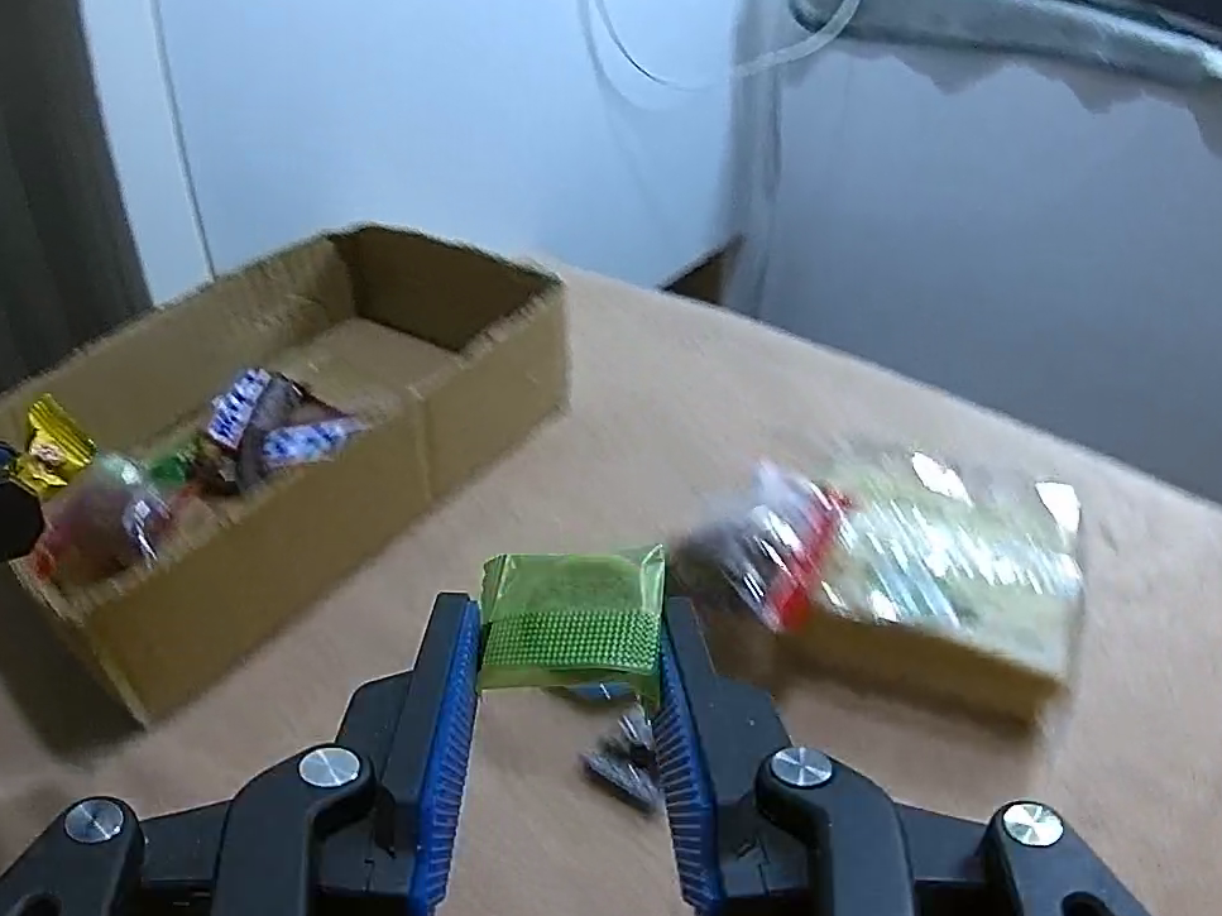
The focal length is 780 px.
- What gripper opening do I need for the green packet seen at column 565, row 618? Answer in centimeters. Just the number.
= 2.7
- Which is nearer to us in this shot, the cardboard box seen at column 411, row 310 or the green packet seen at column 565, row 618?
= green packet
